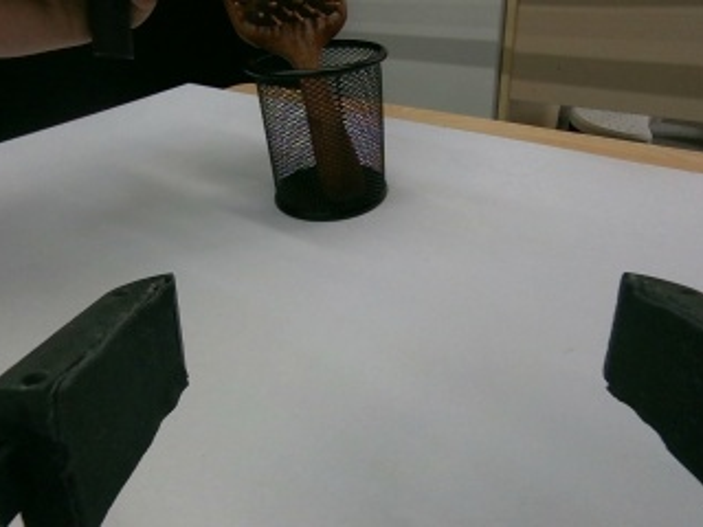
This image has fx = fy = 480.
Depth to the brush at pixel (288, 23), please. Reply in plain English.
The range from the camera to the brush at pixel (288, 23) is 12.0 inches.
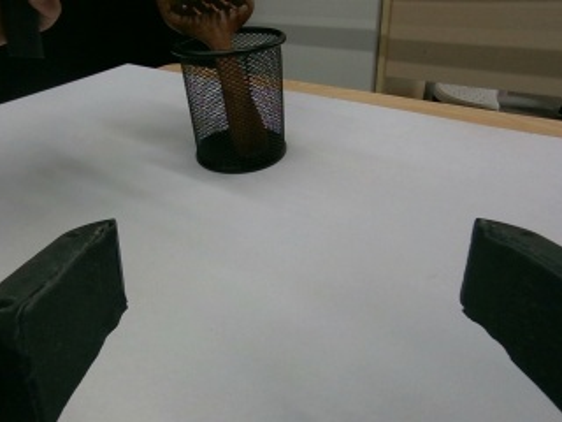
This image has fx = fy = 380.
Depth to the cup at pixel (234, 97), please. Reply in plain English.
The range from the camera to the cup at pixel (234, 97) is 11.2 inches.
